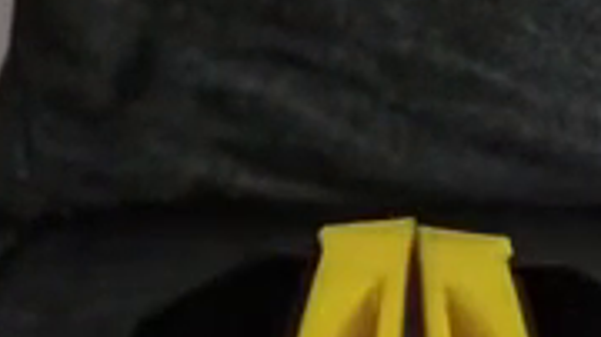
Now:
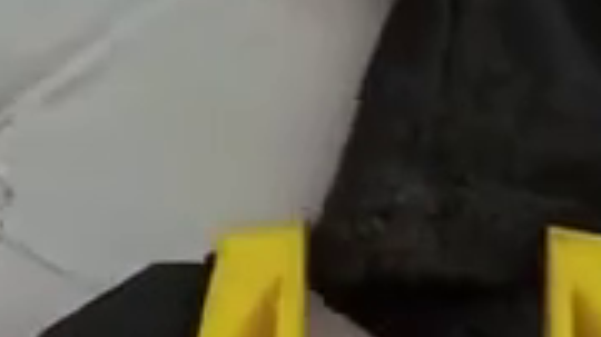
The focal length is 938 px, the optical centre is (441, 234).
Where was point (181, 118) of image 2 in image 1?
out of view
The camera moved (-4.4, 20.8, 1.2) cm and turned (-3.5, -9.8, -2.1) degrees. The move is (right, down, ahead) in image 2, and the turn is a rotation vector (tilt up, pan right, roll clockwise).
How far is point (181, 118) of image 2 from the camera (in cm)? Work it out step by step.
Same point in image 1: out of view, so can't triangulate
Depth by eye ~ 19.0 cm
